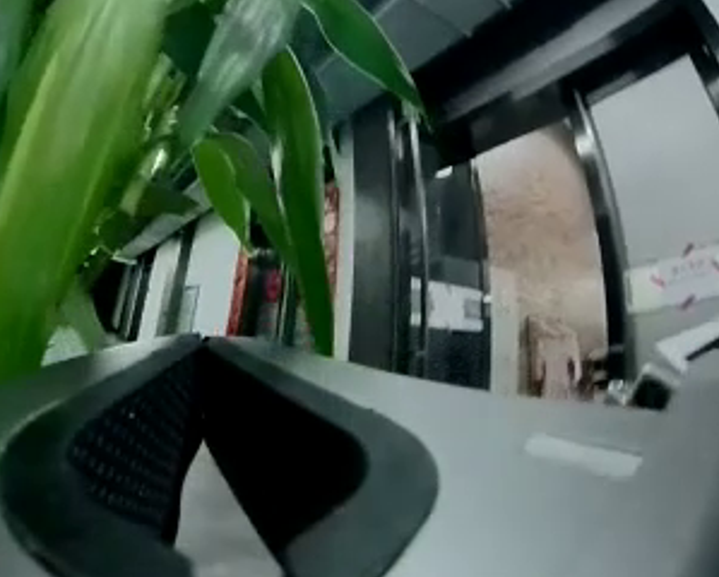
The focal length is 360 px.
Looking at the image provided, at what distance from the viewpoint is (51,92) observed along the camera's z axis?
2.19 inches

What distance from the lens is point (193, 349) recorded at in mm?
98

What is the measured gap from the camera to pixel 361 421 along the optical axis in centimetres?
7.3

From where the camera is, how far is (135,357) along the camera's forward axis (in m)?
0.086

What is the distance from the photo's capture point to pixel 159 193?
266 millimetres

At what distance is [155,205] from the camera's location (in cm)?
27.2

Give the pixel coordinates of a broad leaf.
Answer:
(44, 181)

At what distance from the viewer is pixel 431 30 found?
79.13 inches

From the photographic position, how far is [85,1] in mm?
57
